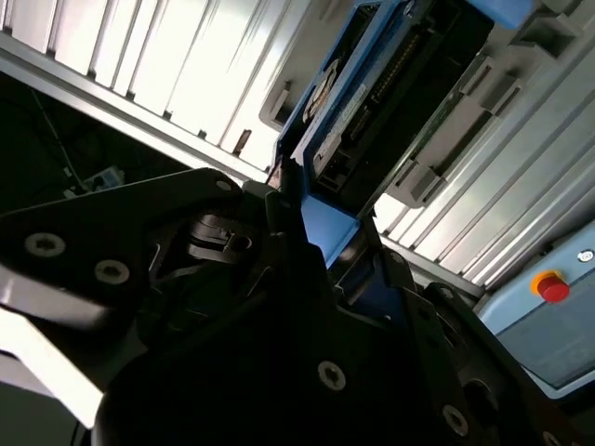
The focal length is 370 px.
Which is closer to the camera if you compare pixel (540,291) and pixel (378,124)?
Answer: pixel (378,124)
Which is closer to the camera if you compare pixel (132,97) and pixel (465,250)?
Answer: pixel (132,97)
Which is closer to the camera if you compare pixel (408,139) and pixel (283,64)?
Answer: pixel (408,139)
